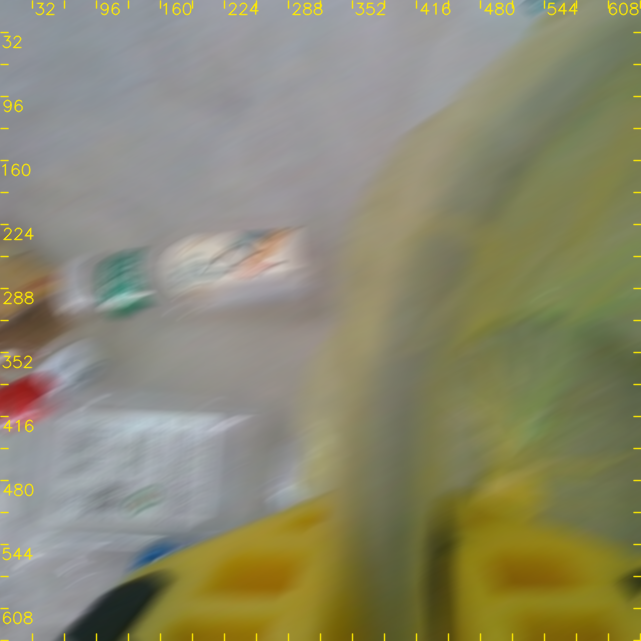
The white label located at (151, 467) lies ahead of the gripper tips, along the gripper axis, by 16.2 cm.
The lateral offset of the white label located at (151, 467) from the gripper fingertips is 13.6 cm to the left.
